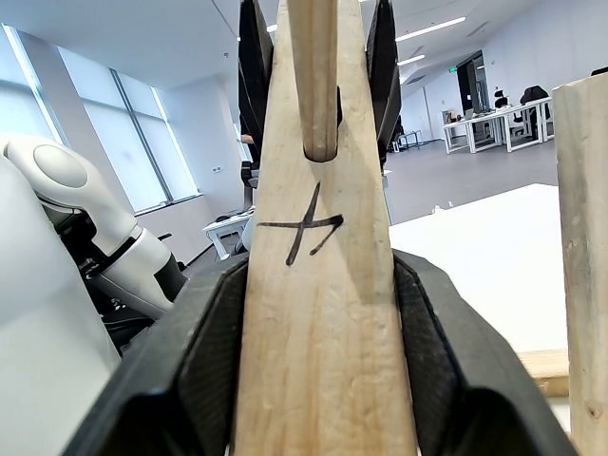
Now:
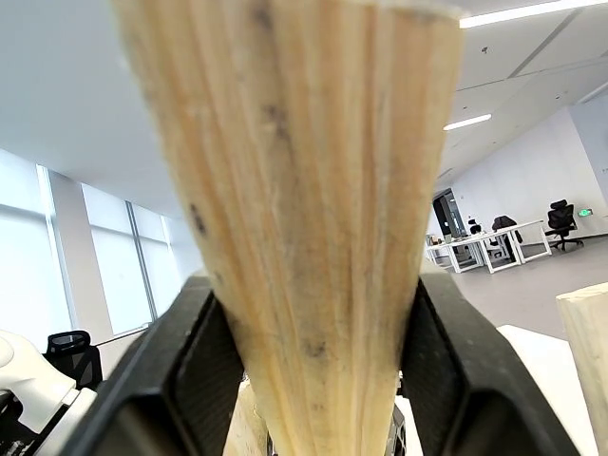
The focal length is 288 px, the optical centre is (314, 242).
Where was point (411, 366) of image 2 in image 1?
on the gripper
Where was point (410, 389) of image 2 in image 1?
on the gripper
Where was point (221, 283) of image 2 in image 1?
moved
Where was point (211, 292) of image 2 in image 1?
on the gripper
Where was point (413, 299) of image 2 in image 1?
on the gripper
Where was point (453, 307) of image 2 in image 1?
on the gripper
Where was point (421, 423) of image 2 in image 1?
on the gripper
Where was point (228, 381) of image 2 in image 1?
on the gripper
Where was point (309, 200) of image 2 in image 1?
out of view
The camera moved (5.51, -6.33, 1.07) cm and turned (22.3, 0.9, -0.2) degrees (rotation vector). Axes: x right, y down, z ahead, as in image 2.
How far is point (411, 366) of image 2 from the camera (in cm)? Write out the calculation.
In image 1: it moves with the camera, so can't triangulate
Depth ~ 7.1 cm
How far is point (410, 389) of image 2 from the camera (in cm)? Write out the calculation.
In image 1: it moves with the camera, so can't triangulate
Depth ~ 7.3 cm
